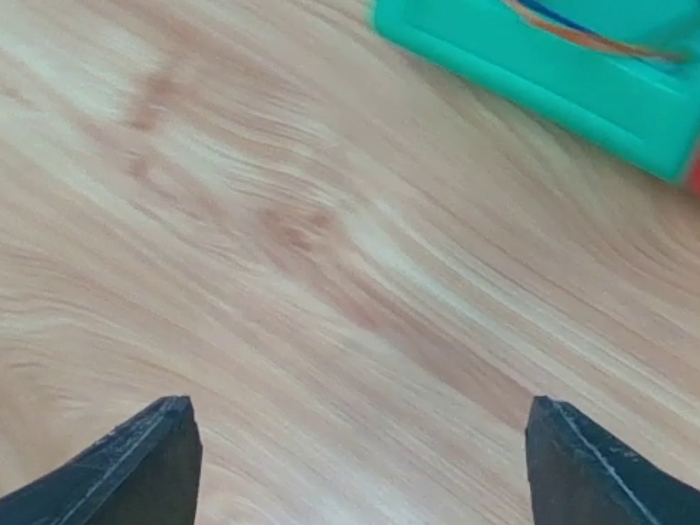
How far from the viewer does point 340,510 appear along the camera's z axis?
0.954 ft

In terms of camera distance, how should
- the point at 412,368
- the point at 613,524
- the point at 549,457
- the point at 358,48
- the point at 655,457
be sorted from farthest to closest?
the point at 358,48 → the point at 412,368 → the point at 655,457 → the point at 549,457 → the point at 613,524

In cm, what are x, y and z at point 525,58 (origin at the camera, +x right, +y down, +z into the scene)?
(5.6, -6.4, 29.4)

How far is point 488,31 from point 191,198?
0.415 ft

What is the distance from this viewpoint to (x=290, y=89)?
0.357 meters

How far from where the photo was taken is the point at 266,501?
298mm

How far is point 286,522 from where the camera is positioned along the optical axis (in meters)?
0.293

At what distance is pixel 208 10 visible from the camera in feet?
1.254

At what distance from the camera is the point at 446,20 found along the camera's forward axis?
12.08 inches

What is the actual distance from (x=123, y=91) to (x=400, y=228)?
0.134m

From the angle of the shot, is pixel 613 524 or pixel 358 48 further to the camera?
pixel 358 48

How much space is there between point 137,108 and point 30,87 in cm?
5.3

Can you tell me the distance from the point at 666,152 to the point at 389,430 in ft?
0.403

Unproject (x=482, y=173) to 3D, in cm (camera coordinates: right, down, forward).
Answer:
(4.7, -3.1, 32.5)

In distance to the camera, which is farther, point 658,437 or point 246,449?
point 246,449

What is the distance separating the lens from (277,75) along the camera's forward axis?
0.362m

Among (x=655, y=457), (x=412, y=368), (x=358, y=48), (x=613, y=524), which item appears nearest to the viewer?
(x=613, y=524)

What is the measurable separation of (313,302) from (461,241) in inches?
2.20

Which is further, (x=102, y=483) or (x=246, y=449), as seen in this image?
(x=246, y=449)

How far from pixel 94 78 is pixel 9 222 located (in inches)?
2.72

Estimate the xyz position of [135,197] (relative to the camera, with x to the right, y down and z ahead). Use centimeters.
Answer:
(-8.3, -2.5, 35.5)

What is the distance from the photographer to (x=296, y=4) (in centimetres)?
37.3

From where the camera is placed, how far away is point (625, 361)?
28.9cm
